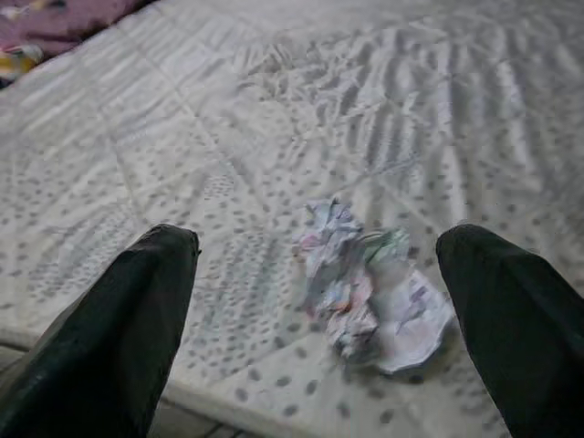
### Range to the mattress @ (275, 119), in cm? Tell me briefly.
Somewhere near 40.8 cm.

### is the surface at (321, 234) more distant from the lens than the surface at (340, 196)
no

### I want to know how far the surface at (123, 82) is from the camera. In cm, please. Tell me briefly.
Close to 52.5 cm.

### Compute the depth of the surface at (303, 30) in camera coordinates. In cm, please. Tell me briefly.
Around 59.5 cm.

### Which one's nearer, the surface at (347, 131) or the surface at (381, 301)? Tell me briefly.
That would be the surface at (381, 301).

